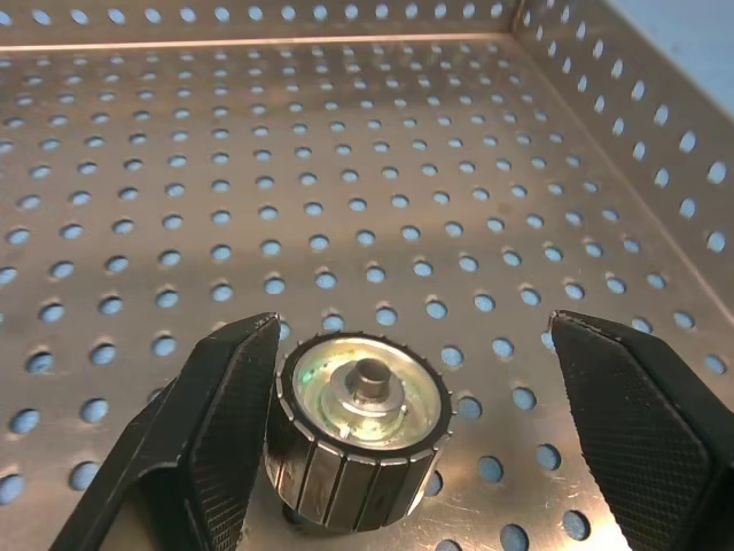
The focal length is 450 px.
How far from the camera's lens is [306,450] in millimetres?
85

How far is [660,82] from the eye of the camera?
0.589 ft

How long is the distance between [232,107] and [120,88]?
0.177ft

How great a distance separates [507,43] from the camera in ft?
0.86

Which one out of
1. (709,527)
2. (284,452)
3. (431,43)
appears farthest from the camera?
(431,43)

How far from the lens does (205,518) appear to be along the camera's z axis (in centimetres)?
6.2

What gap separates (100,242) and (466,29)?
0.23 metres

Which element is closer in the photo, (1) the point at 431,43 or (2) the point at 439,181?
(2) the point at 439,181

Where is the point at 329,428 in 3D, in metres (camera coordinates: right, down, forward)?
(-0.006, 0.030, 0.086)

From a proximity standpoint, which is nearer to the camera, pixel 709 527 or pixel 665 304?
pixel 709 527

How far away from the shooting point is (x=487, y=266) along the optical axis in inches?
6.32

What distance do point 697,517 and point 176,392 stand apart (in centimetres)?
7.4

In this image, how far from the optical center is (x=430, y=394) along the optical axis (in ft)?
0.31

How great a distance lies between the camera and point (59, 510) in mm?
104

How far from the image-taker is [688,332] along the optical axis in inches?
5.93

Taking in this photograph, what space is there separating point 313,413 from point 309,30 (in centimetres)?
22.0

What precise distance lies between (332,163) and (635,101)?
13.3 centimetres

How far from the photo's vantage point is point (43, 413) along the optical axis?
4.56 inches

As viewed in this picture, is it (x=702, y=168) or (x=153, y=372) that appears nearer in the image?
(x=153, y=372)

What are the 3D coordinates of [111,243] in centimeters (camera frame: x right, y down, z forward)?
(-8.4, -0.9, 15.3)

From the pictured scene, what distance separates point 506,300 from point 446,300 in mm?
21

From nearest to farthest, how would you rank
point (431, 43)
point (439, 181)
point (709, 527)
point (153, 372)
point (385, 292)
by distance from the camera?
point (709, 527) < point (153, 372) < point (385, 292) < point (439, 181) < point (431, 43)

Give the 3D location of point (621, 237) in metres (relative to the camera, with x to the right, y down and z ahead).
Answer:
(0.102, -0.014, 0.176)
